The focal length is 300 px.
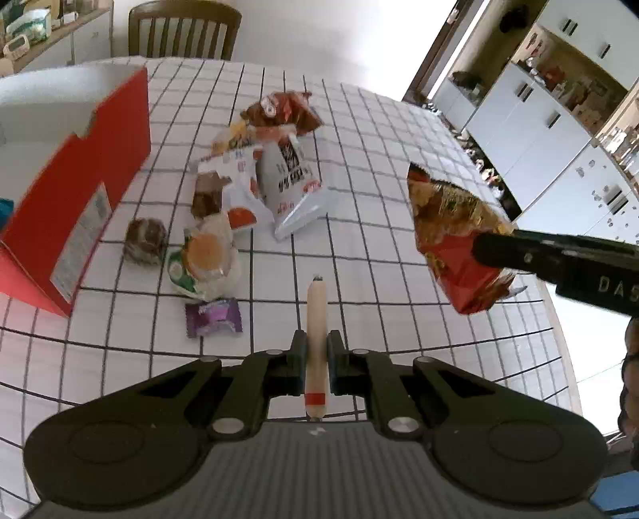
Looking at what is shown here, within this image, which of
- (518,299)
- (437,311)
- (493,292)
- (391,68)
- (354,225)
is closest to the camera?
(493,292)

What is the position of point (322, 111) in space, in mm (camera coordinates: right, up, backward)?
(9, 236, -416)

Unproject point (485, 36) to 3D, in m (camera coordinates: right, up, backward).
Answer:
(1.605, 2.180, -1.856)

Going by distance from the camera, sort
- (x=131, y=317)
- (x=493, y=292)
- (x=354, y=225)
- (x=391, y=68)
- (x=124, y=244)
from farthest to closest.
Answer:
(x=391, y=68)
(x=354, y=225)
(x=124, y=244)
(x=131, y=317)
(x=493, y=292)

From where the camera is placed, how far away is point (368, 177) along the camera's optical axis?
35.8cm

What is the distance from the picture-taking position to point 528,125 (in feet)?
5.109

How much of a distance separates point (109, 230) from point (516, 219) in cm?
225.2

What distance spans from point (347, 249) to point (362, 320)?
0.072 m

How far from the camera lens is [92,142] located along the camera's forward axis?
157mm

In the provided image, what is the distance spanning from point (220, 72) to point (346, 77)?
0.843 m

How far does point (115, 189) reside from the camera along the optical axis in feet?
0.716

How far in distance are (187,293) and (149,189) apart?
128 millimetres

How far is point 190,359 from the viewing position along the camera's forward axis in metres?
0.190

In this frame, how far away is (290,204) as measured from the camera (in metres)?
0.261

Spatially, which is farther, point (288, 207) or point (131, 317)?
point (288, 207)

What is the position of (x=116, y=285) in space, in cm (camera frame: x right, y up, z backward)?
(-15.8, -1.5, -19.7)

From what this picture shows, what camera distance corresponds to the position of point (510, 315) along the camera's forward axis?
316mm

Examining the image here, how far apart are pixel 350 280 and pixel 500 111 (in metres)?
2.394

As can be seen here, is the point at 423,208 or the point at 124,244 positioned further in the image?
the point at 124,244

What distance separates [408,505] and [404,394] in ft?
0.121

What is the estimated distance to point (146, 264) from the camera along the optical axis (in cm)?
21.4

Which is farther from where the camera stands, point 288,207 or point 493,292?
point 288,207

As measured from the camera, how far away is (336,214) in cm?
30.6
